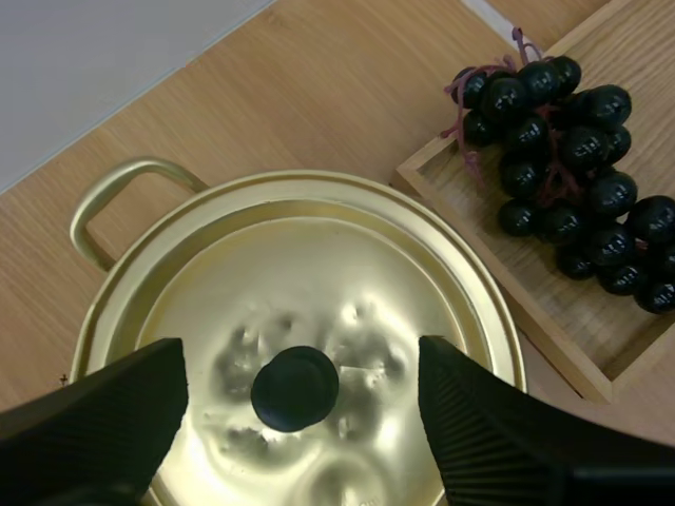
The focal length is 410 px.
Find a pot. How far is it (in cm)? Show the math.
Pixel: (275, 263)
Endpoints: (81, 332), (514, 332)
Span in pixels = 514 - 81 = 433 px
Actual span ≈ 16.5 cm
Distance from the camera = focal length * actual span / span in pixels = 410 * 16.5 / 433 = 15.6 cm
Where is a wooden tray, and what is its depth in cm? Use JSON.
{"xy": [594, 334], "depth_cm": 22.0}
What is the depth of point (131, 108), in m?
0.26
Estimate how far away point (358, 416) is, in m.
0.15
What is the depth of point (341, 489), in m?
0.14
